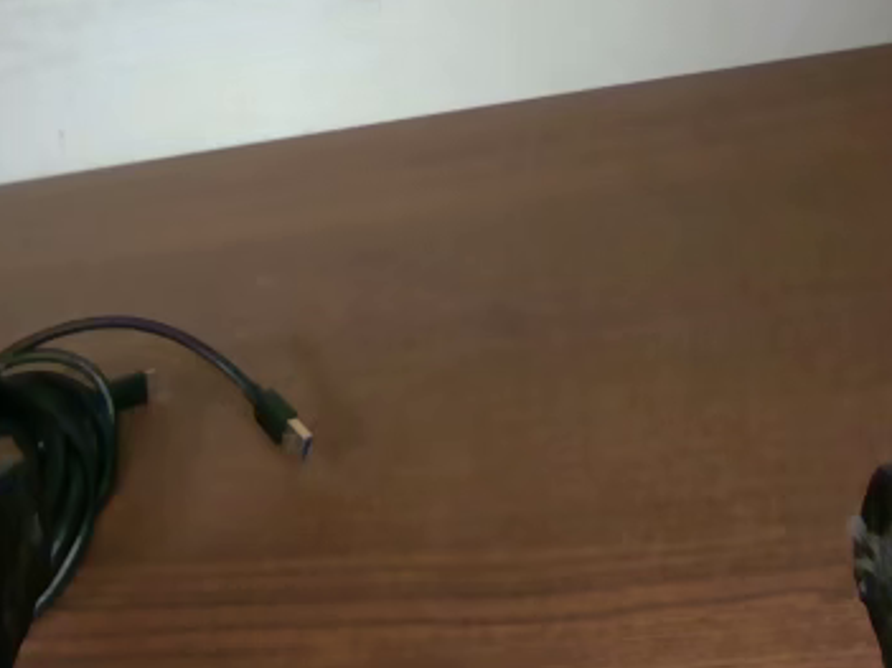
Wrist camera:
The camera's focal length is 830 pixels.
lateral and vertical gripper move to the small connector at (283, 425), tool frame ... Left: 7.4 centimetres, down: 15.8 centimetres
